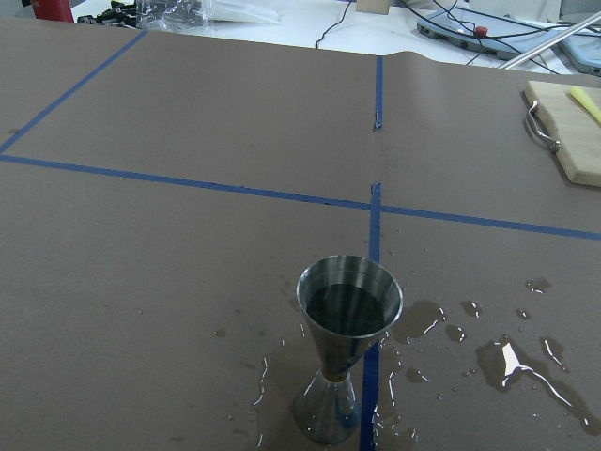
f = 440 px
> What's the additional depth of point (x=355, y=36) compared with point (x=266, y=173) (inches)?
24.8 in
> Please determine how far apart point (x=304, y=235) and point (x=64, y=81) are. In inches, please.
17.1 in
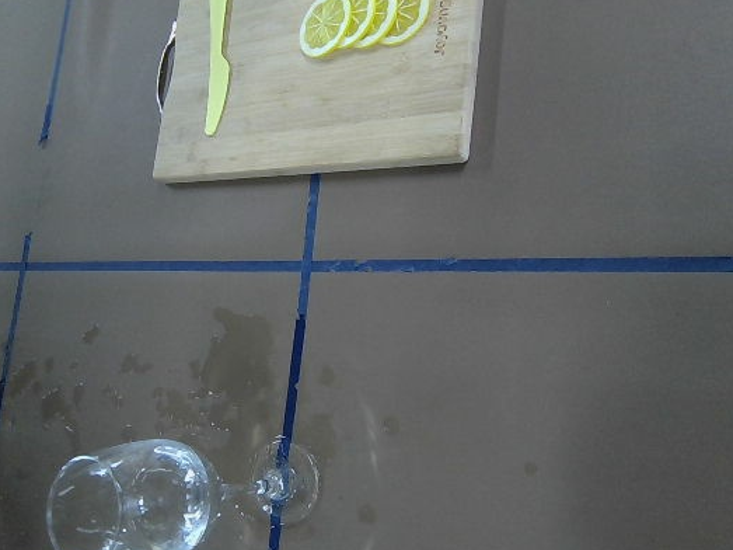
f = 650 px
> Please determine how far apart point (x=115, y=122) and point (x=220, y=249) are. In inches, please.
9.1 in
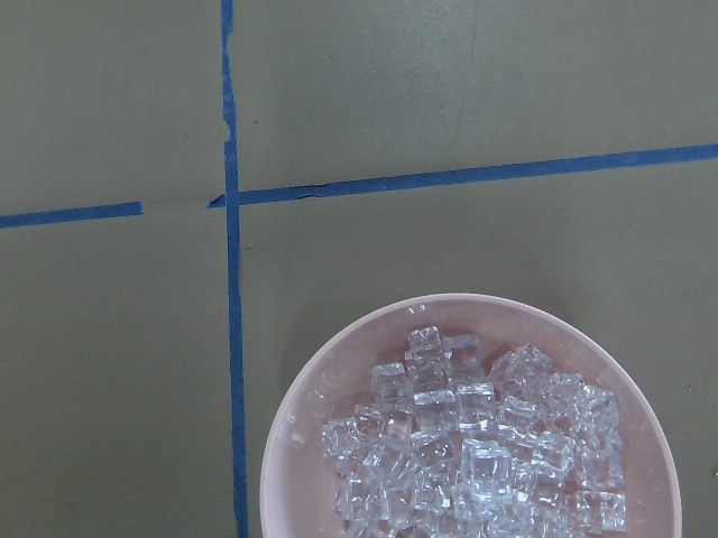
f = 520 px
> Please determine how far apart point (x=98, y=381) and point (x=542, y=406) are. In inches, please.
12.4 in
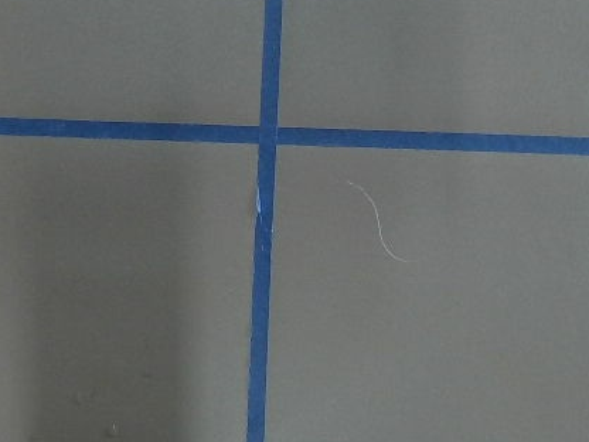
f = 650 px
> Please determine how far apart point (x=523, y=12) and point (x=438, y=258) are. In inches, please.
5.8 in
